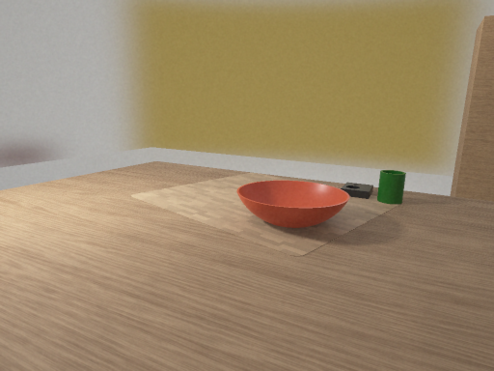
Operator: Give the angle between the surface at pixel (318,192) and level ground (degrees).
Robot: 55°
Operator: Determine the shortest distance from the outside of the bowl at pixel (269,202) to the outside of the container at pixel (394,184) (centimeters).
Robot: 13.3 cm
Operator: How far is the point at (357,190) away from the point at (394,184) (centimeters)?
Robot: 7.3 cm
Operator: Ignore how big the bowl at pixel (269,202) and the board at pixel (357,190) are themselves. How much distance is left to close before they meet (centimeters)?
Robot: 11.9 cm
